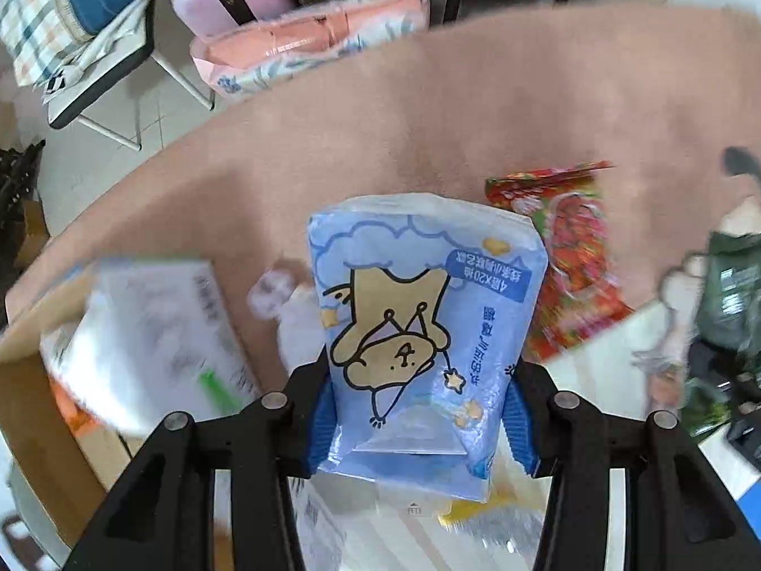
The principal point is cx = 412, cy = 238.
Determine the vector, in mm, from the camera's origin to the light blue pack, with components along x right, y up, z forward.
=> 3, -11, 90
